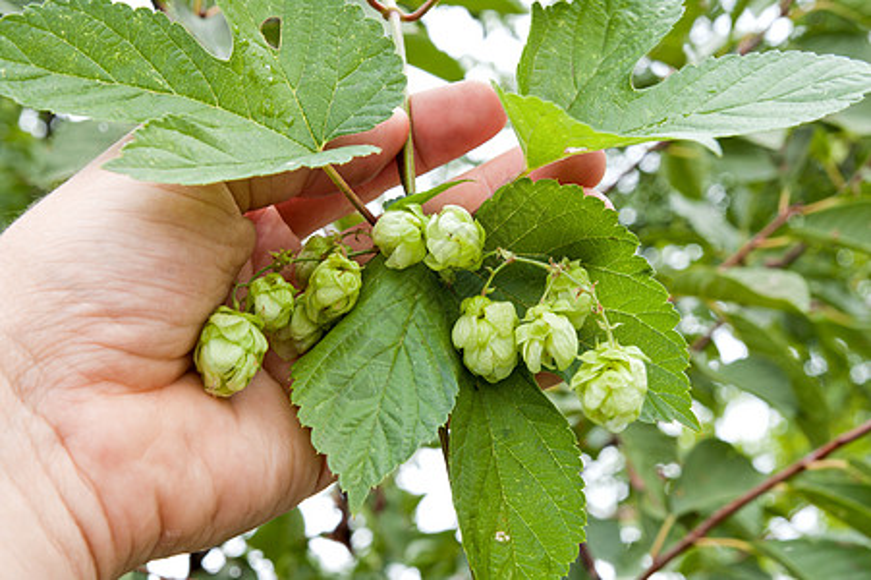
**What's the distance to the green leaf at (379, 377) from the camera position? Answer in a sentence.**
The depth of the green leaf at (379, 377) is 32.8 centimetres.

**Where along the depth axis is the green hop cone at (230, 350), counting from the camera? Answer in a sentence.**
Seen from the camera, the green hop cone at (230, 350) lies at a depth of 33.4 centimetres.

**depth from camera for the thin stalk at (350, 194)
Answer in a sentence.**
The thin stalk at (350, 194) sits 34.1 centimetres from the camera.

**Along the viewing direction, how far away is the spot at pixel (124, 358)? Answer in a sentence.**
Seen from the camera, the spot at pixel (124, 358) lies at a depth of 35.5 centimetres.

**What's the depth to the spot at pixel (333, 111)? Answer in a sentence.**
Measured from the camera, the spot at pixel (333, 111) is 33.8 centimetres away.

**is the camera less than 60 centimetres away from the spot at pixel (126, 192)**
yep

